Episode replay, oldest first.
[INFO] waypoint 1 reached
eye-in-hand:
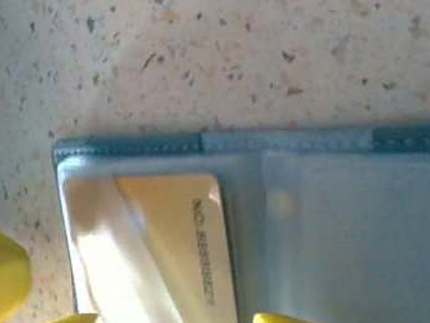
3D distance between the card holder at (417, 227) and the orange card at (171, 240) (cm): 5.5
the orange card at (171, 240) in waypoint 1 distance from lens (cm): 12.0
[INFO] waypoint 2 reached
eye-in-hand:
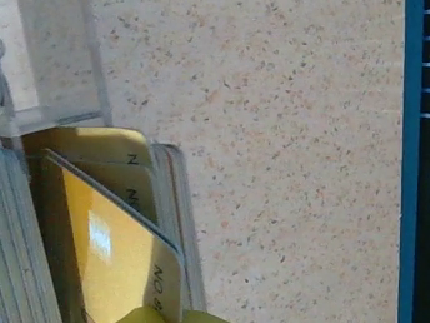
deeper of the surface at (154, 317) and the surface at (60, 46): surface at (60, 46)
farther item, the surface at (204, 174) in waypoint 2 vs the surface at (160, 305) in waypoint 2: surface at (204, 174) in waypoint 2
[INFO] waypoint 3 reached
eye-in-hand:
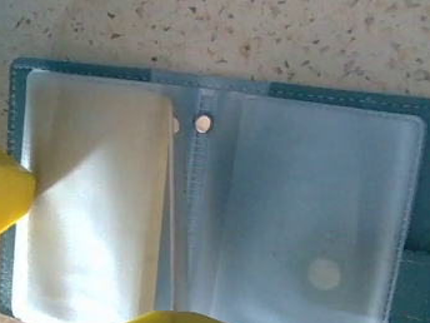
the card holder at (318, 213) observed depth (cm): 15.9
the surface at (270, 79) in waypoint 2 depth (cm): 27.1
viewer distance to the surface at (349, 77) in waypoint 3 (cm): 15.4
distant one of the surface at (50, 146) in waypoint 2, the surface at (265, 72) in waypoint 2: surface at (265, 72) in waypoint 2
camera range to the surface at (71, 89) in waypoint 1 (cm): 14.9
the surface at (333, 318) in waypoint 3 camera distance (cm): 15.1
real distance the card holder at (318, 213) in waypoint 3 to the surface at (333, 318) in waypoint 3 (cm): 3.2
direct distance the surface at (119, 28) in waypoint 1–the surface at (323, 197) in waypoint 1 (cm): 7.2
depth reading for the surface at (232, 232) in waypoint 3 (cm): 16.6
